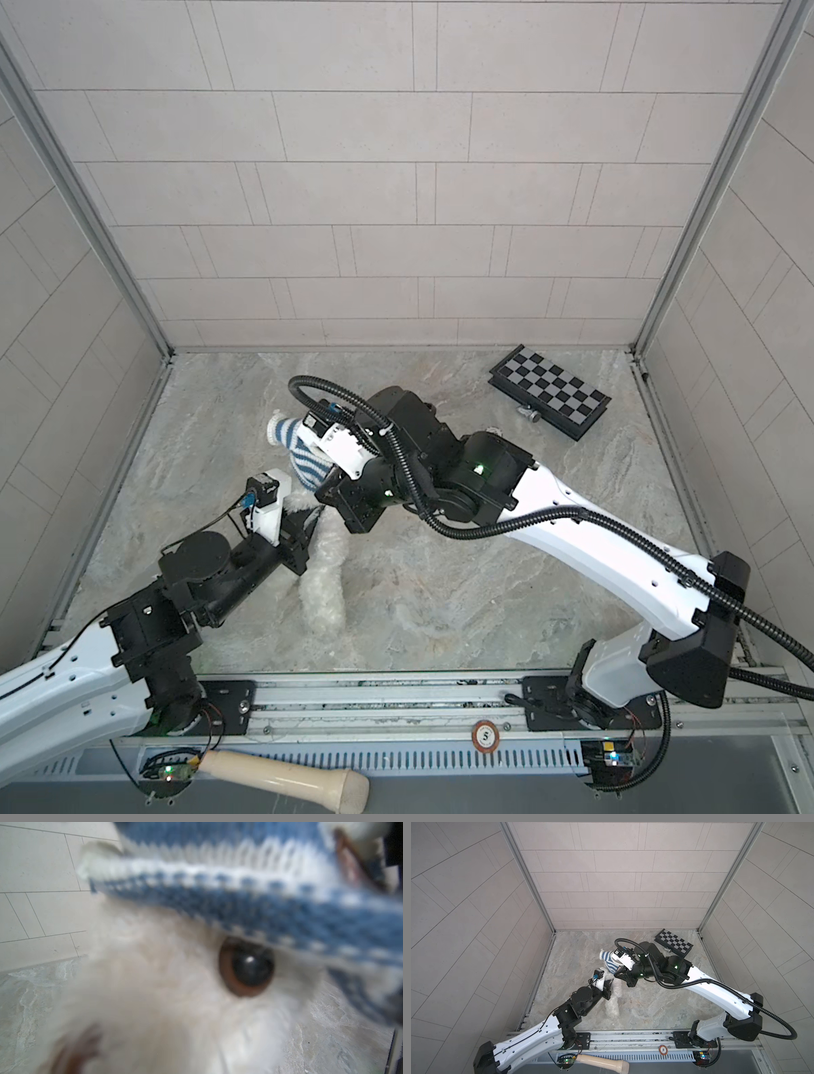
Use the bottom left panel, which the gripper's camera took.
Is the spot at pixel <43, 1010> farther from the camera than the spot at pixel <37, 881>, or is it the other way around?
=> The spot at pixel <37, 881>
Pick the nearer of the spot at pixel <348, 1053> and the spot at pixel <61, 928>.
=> The spot at pixel <348, 1053>
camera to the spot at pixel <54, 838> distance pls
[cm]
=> About 38.8 cm
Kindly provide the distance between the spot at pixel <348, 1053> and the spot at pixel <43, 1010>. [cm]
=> About 73.1 cm
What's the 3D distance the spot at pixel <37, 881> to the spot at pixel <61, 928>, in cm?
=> About 13.3 cm
